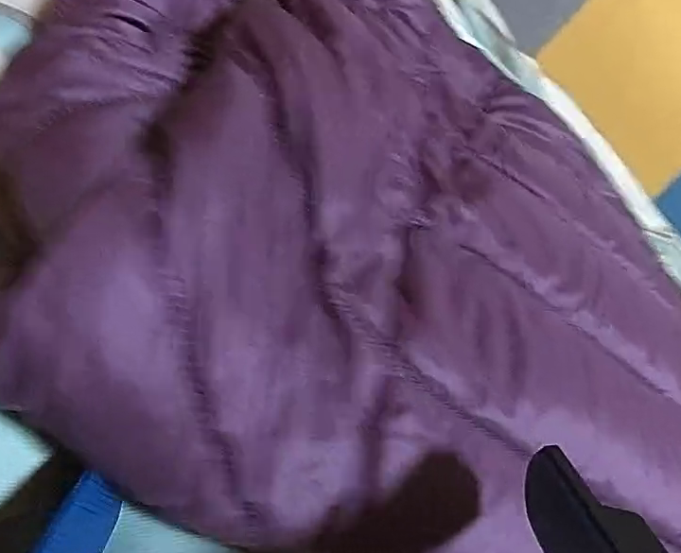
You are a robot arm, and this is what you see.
The image puts pixel x=350, y=53 at a depth of seven inches.
The depth of pixel x=175, y=128 is five inches.
The estimated distance from pixel x=675, y=188 to pixel x=350, y=53 is forty-three inches.
Comparing how far pixel x=562, y=407 and pixel x=274, y=402 are from the camera, the farther is pixel x=562, y=407.
The scene depth at pixel x=675, y=188 is forty-one inches.
